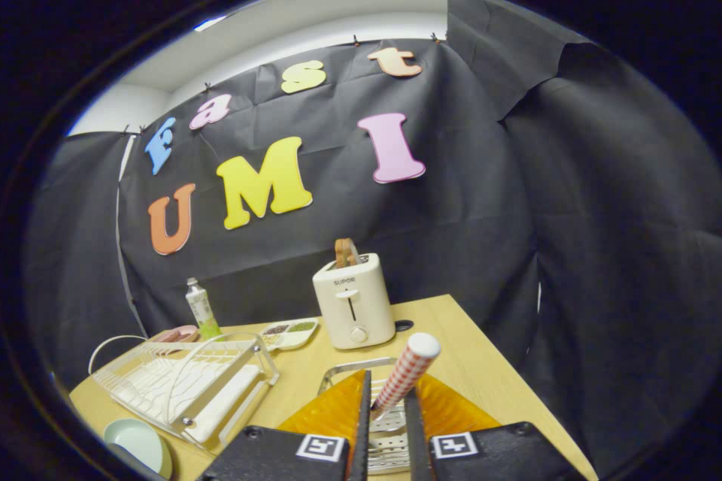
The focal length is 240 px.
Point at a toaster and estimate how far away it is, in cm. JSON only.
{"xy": [353, 304], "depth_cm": 39.8}
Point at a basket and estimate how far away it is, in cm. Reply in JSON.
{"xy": [383, 435], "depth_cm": 18.5}
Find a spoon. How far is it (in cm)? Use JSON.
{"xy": [405, 372], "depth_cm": 8.8}
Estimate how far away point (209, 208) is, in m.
0.669
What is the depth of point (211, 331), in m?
0.504
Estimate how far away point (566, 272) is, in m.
0.566
